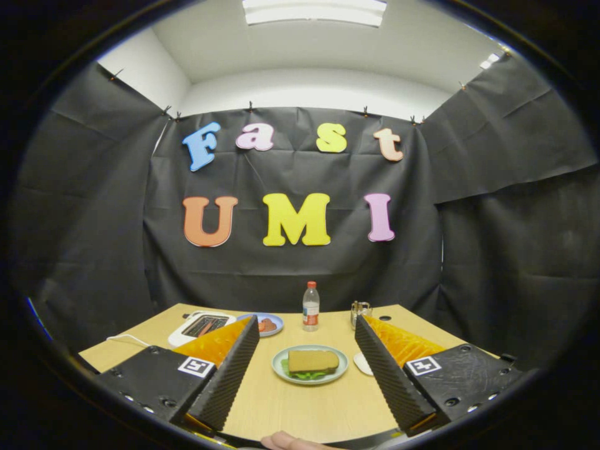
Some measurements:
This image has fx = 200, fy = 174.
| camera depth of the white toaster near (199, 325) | 379 millimetres |
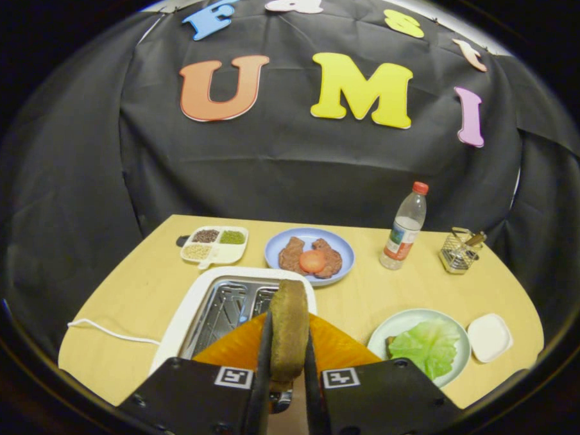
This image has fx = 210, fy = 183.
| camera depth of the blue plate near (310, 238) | 520 millimetres |
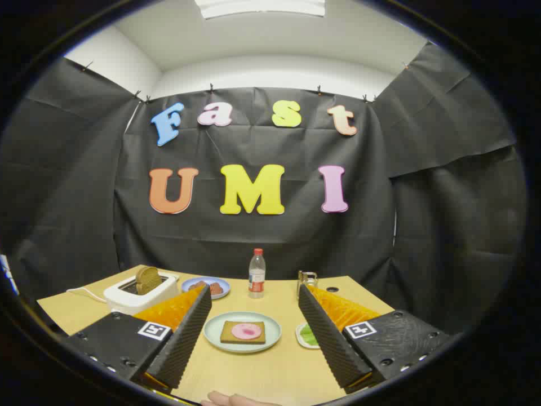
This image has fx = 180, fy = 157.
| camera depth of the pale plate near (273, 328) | 370 millimetres |
